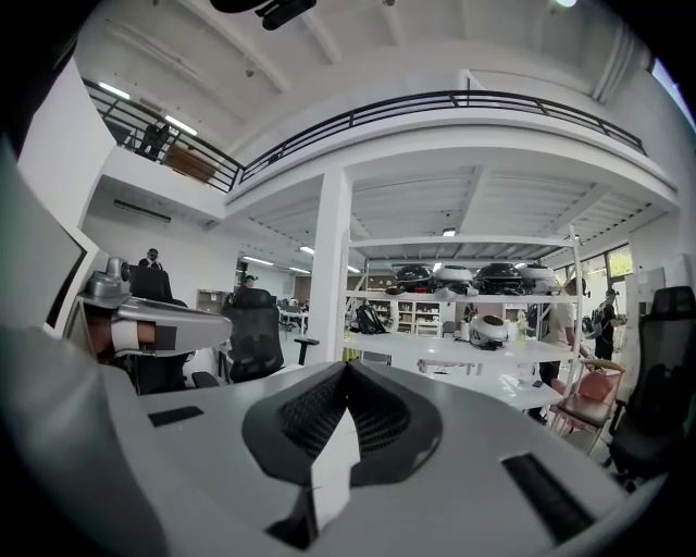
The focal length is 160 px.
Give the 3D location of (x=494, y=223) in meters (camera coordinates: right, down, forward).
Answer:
(2.560, -0.998, 2.252)

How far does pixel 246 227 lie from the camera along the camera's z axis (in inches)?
120.50

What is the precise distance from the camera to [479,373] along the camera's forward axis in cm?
155.4

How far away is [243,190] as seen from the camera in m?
2.100

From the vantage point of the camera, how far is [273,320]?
135.3 centimetres

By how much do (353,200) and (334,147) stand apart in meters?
0.964

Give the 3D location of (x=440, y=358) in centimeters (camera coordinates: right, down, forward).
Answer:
(64.0, 54.1, 99.2)

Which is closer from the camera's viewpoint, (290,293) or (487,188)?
(487,188)

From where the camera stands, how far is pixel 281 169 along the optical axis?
1716mm

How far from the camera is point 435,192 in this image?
74.99 inches

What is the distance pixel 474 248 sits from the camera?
1.160m

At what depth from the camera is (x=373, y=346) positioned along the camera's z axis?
4.048 feet

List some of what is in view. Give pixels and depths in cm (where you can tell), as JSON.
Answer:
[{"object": "railed mezzanine", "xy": [435, 103]}, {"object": "white pillar", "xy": [330, 272], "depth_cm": 132.1}]

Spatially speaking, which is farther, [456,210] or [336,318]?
[456,210]

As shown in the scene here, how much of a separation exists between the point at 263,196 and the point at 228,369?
6.593 ft

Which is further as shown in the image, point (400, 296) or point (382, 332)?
point (382, 332)

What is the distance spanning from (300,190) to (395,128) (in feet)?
3.971

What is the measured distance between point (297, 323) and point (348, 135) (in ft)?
17.844
